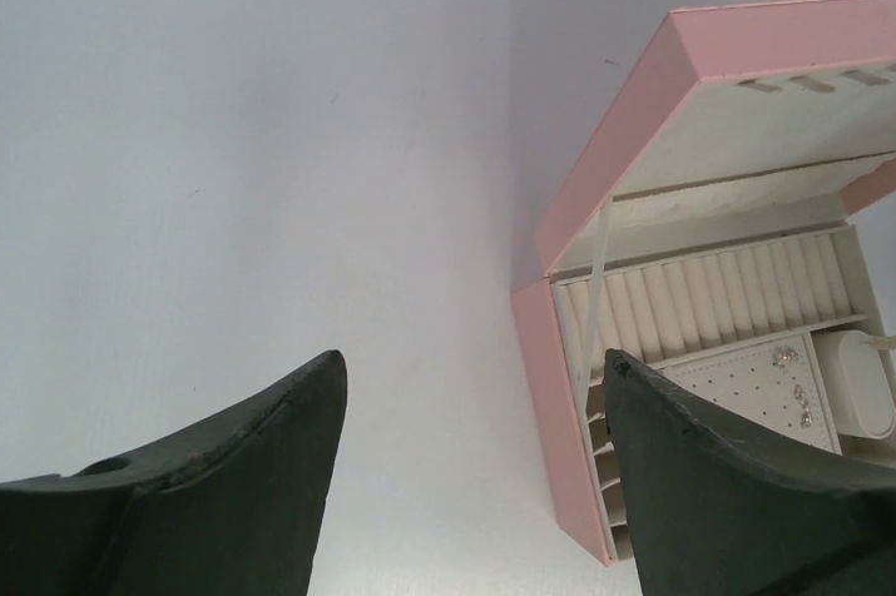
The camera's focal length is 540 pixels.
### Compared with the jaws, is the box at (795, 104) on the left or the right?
right

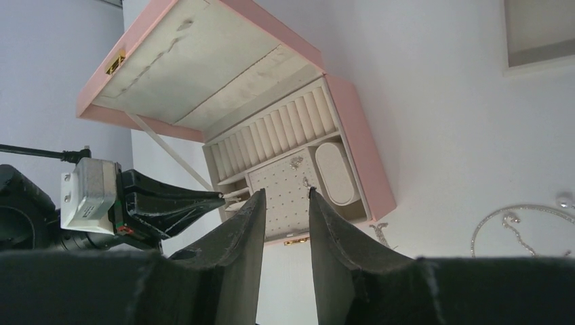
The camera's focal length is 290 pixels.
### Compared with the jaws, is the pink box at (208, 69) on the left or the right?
left

